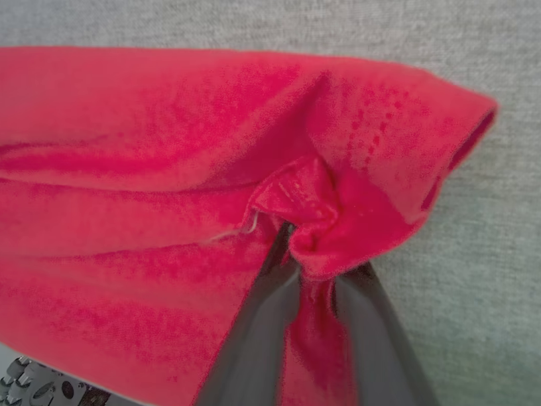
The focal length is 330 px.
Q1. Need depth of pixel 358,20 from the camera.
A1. 3.3 inches.

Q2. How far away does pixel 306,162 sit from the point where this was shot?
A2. 3.6 inches.

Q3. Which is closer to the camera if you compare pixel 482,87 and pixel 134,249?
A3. Pixel 482,87.

